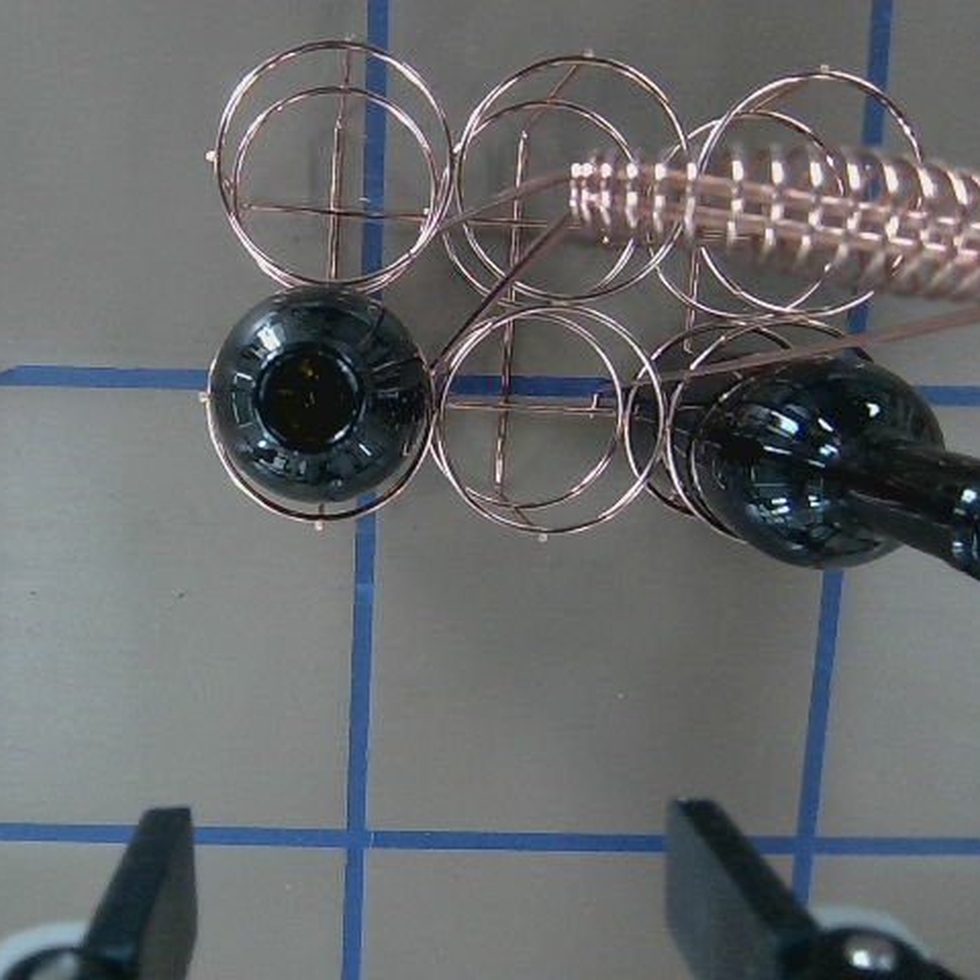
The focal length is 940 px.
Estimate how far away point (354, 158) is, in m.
0.450
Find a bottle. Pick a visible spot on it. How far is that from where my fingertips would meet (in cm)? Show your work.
Where the fingertips would meet: pixel (426, 838), depth ≈ 16.0 cm
Bottle: pixel (321, 388), depth ≈ 21.1 cm
Forward = object depth − fingertip depth = 21.1 − 16.0 = 5.1 cm
Right of the fingertips ≈ -2.0 cm
Down from the fingertips ≈ -8.1 cm
Straight-line distance = √(forward² + right² + down²) = √(5.1² + (-2.0)² + (-8.1)²) = 9.8 cm
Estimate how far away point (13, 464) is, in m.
0.468
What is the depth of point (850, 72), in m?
0.445
